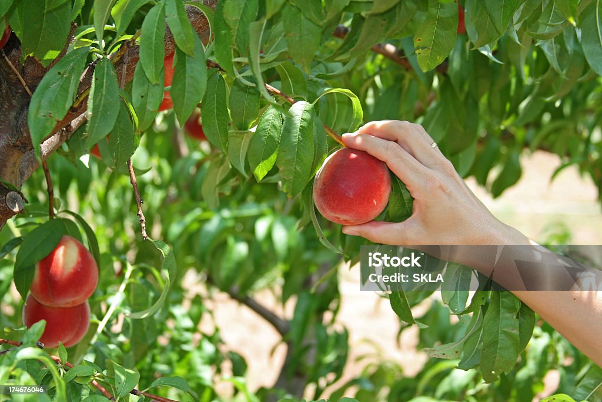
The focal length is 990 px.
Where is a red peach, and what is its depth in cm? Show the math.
Location: (351, 187)
Edges: (317, 206), (387, 168)
Size in pixels = sqrt((387 - 317)^2 + (206 - 168)^2) = 80 px
True size ≈ 7.5 cm
Depth = focal length * true size / size in pixels = 990 * 7.5 / 80 = 92.8 cm
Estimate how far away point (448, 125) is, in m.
1.319
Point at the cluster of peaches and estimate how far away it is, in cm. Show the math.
Location: (63, 293)
Edges: (52, 346), (73, 238)
Size in pixels = sqrt((73 - 52)^2 + (346 - 238)^2) = 110 px
True size ≈ 12.4 cm
Depth = focal length * true size / size in pixels = 990 * 12.4 / 110 = 111.6 cm
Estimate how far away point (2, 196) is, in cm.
91.2
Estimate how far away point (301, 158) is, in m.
0.852
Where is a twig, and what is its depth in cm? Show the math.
Location: (286, 98)
Edges: (207, 59), (345, 145)
Size in pixels = sqrt((345 - 207)^2 + (145 - 59)^2) = 163 px
True size ≈ 14.5 cm
Depth = focal length * true size / size in pixels = 990 * 14.5 / 163 = 88.1 cm
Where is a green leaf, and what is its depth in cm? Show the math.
Location: (54, 96)
Edges: (32, 143), (80, 47)
Size in pixels = sqrt((80 - 32)^2 + (143 - 47)^2) = 107 px
True size ≈ 8.6 cm
Depth = focal length * true size / size in pixels = 990 * 8.6 / 107 = 79.6 cm
